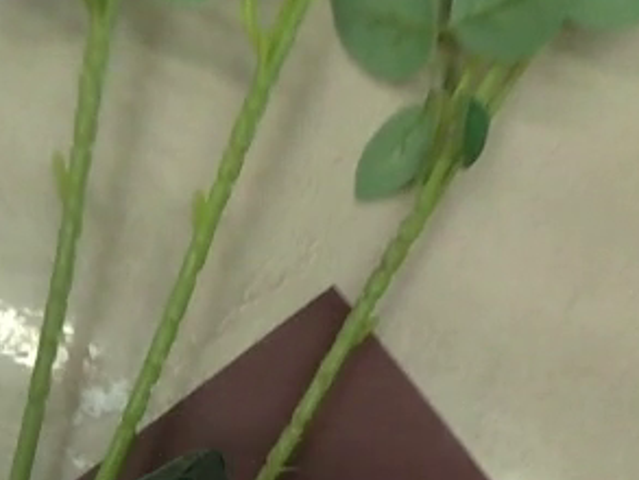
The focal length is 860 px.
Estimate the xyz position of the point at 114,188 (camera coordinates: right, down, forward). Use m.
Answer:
(-0.056, -0.013, 0.254)

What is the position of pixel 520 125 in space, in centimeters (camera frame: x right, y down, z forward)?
(6.3, -3.6, 26.9)

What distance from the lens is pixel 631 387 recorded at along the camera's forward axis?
9.90 inches

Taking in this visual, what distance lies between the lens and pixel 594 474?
0.243 meters

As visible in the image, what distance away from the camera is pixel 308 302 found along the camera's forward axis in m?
0.250

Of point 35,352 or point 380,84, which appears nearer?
point 35,352

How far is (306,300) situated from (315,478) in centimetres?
5.1

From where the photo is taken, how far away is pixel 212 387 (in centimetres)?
24.2

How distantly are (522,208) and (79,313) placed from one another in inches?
5.17

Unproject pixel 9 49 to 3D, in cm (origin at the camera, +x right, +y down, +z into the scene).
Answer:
(-8.4, -5.1, 26.1)

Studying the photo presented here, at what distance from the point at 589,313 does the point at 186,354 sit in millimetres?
120

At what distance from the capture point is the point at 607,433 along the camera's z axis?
0.811 ft

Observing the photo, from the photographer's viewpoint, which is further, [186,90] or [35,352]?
[186,90]

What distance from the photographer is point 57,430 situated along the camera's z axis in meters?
0.236

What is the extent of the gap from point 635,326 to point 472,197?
0.213ft

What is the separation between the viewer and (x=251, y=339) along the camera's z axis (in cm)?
24.6

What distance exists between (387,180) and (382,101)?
2.5 cm

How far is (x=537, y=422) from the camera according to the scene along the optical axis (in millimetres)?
246

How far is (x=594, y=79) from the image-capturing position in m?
0.276

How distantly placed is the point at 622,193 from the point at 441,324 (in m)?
0.074

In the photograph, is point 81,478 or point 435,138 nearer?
point 81,478
